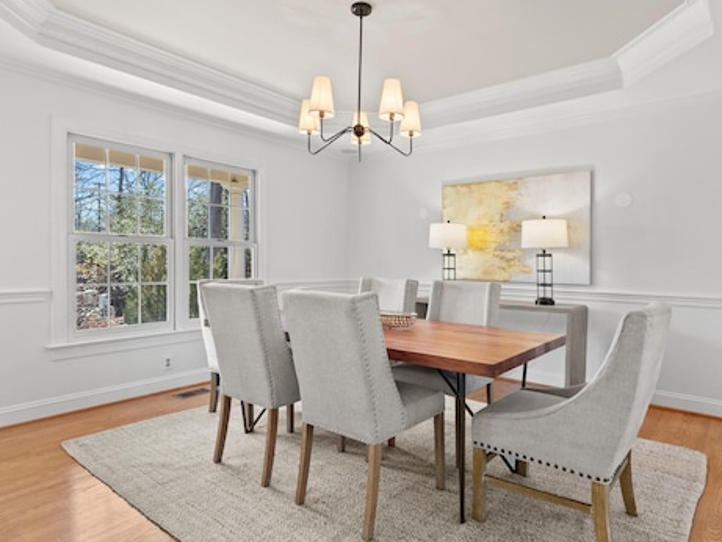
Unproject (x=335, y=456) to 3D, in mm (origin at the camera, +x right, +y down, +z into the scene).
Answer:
(-134, 1044, 2772)

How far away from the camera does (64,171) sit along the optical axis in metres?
3.57

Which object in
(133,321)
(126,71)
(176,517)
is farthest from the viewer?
(133,321)

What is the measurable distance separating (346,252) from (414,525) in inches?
156

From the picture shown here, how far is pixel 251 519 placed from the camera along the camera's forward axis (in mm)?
2152

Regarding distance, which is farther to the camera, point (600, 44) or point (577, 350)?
point (577, 350)

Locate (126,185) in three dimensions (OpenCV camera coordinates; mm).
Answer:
(-1878, -695, 3987)

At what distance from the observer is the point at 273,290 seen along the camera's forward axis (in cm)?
248

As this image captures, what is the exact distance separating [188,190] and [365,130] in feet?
7.05

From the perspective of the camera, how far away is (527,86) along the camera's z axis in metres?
3.72

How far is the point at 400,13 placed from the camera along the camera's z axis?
2699 mm

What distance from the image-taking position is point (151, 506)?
2.30 metres

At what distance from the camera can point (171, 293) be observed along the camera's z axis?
4.26m

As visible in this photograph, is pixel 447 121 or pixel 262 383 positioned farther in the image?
pixel 447 121

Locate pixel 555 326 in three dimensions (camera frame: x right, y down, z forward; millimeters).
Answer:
(1713, 485, 4132)

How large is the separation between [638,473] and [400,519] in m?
1.32

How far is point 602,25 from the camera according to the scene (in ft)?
8.95

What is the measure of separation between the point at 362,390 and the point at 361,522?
0.59 metres

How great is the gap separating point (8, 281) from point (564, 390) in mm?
3509

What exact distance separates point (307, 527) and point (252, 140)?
3.66 m

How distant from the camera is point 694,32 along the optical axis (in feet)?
8.21

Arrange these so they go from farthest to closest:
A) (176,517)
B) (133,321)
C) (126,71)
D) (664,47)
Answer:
(133,321) → (126,71) → (664,47) → (176,517)
